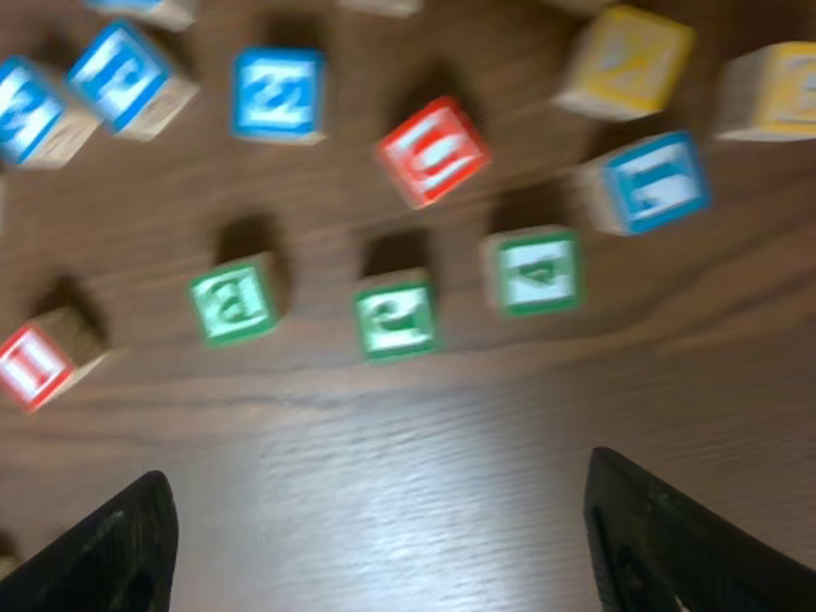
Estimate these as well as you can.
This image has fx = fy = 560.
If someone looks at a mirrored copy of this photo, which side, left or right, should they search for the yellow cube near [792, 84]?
left

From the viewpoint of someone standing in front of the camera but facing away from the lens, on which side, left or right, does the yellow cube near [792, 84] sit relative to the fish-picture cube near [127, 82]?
right

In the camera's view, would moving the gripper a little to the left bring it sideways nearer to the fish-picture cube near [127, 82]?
yes

